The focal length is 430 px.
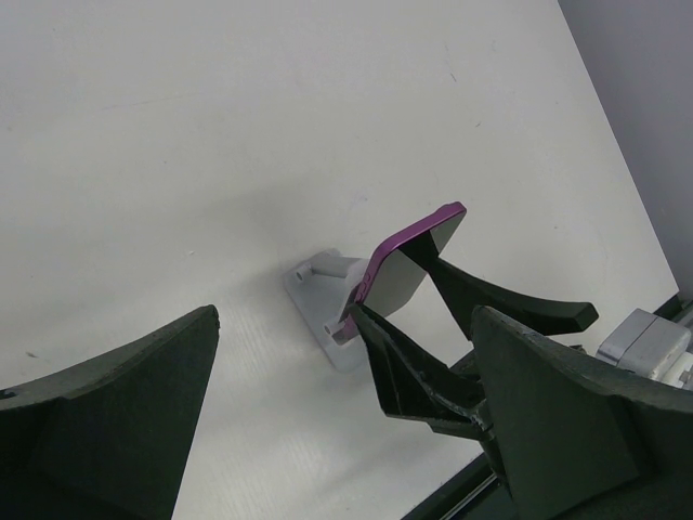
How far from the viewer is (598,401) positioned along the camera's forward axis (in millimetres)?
73

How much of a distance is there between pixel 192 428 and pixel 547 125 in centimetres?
63.6

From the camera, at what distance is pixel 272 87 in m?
0.43

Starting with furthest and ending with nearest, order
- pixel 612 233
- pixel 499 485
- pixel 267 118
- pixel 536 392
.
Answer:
pixel 612 233
pixel 499 485
pixel 267 118
pixel 536 392

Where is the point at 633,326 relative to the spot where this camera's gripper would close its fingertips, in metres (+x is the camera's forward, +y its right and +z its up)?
(0.045, 0.134, -0.010)

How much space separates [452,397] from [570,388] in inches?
6.07

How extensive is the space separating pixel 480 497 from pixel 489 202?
338mm

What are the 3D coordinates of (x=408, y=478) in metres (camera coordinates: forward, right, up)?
(0.416, 0.059, -0.208)

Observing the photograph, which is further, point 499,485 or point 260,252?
point 499,485

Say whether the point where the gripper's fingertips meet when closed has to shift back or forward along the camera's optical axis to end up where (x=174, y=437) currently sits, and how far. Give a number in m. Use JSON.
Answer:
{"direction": "back", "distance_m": 0.037}

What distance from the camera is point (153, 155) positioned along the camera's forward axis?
1.202 ft

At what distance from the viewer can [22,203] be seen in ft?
1.05

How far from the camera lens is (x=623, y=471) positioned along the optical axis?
0.220 feet

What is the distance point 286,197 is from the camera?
41.3cm

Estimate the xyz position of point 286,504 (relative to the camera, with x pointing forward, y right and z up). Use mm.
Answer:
(362, -54, -204)

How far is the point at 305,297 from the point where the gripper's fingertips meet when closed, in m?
0.25

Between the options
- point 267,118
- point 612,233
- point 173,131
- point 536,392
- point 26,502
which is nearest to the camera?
point 26,502

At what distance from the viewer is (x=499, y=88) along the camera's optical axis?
576 millimetres

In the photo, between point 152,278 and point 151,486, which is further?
point 152,278

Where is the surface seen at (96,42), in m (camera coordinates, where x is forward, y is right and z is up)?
(0.363, -0.218, 0.194)

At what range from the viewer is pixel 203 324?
0.13 meters

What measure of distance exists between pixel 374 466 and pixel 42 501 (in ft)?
1.23

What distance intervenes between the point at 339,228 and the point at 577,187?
391 mm

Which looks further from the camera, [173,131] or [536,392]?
[173,131]

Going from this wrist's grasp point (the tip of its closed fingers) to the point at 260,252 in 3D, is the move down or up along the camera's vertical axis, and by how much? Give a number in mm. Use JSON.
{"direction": "up", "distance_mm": 30}

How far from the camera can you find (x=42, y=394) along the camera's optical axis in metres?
0.07

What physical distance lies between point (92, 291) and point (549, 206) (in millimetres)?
544
